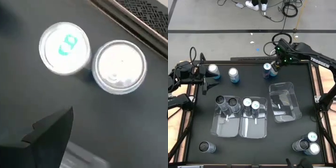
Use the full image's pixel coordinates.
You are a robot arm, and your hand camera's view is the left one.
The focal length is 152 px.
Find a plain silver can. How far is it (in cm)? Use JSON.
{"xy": [119, 67], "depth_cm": 16.9}
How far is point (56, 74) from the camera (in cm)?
30.0
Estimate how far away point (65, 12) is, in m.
0.304
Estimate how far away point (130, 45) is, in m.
0.176
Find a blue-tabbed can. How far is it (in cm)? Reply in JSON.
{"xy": [64, 49], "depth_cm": 16.1}
